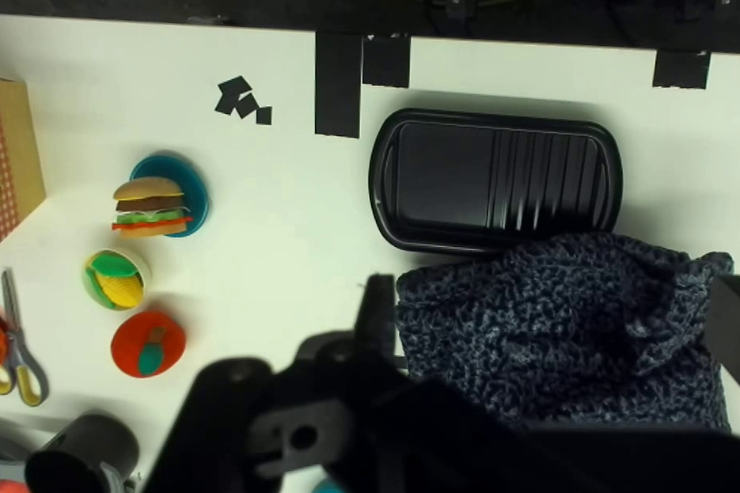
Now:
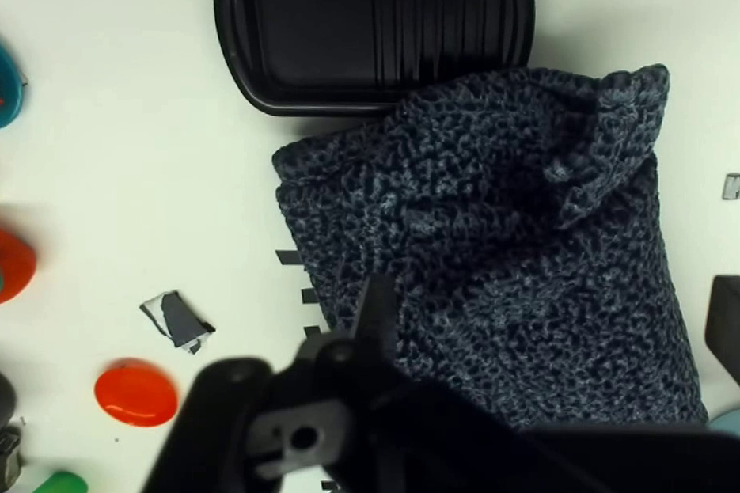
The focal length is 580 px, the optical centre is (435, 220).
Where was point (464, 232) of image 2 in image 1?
[554, 365]
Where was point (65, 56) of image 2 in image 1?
[244, 188]
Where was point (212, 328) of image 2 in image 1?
hidden
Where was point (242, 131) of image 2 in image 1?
[371, 258]
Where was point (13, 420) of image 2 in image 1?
[132, 475]
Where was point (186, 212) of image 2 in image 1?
[313, 315]
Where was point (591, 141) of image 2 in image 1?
[668, 309]
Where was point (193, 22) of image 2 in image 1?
[347, 172]
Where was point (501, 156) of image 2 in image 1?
[587, 303]
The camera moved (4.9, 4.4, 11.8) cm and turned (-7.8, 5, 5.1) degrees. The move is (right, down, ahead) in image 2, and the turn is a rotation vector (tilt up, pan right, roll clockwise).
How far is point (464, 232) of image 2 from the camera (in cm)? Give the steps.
Same point in image 1: (554, 365)
Lens distortion: small
With the camera's turn undone = (554, 365) rotated by (7.8, -5, -5.1) degrees = (508, 274)
Shift in x = 508 - 464 = 44 px
Pixels from centre = 508 - 435 = 73 px
Depth = (focal length * move right - pixels from centre * move ahead) / shift = (580 * 4.9 - 73 * 11.8) / 44 = (2842 - 861.4) / 44 = 1980.6 / 44 = 45.0 cm
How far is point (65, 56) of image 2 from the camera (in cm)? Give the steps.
Same point in image 1: (244, 188)
Lens distortion: small
With the camera's turn undone = (244, 188) rotated by (7.8, -5, -5.1) degrees = (177, 126)
Shift in x = 177 - 65 = 112 px
Pixels from centre = 177 - 435 = -258 px
Depth = (focal length * move right - pixels from centre * move ahead) / shift = (580 * 4.9 - (-258) * 11.8) / 112 = (2842 - (-3044.4)) / 112 = 5886.4 / 112 = 52.6 cm
